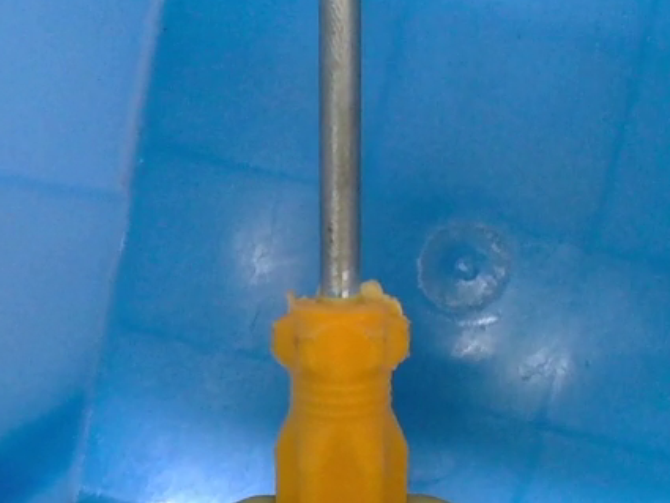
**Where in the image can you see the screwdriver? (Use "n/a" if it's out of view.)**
(339,447)

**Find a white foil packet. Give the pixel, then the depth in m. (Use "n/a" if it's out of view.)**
n/a

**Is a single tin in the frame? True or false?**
False

